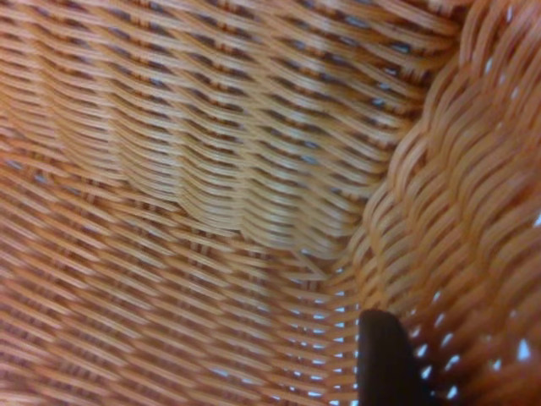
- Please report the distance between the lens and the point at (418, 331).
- 0.113 m or so.
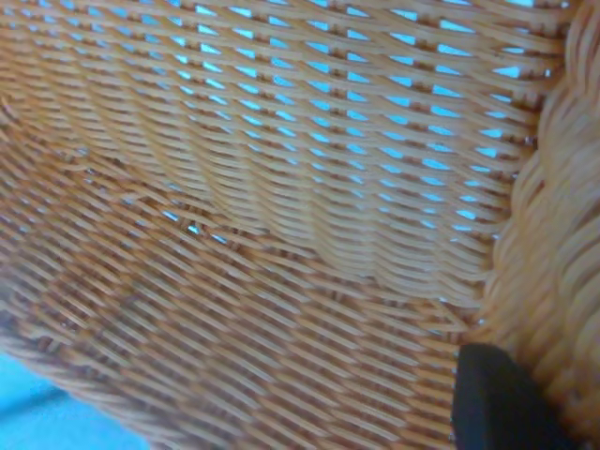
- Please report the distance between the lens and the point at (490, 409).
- 0.096 m or so.
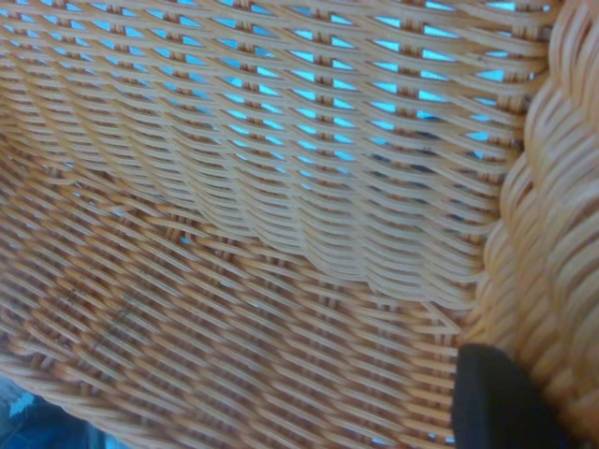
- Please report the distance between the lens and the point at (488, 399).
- 0.099 m or so.
